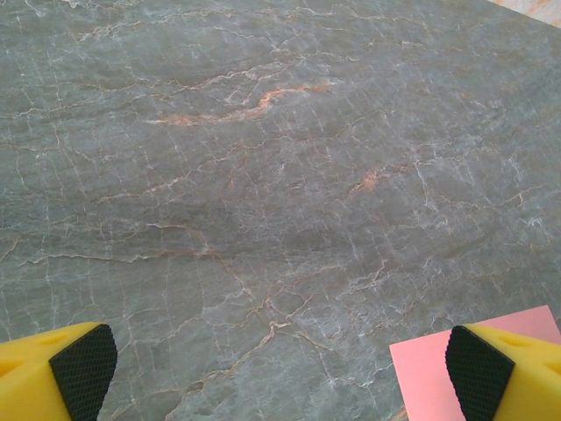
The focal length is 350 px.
### Seen from my wrist camera, is the pink paper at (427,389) above or below my line, and how far?
I'd say 15.1 cm down.

### Please say if the pink paper is on the left or right of the tool.
Right, as far as I can tell.

### How far does the hand have to reach forward to get level with the pink paper?
About 9.8 cm along the axis.

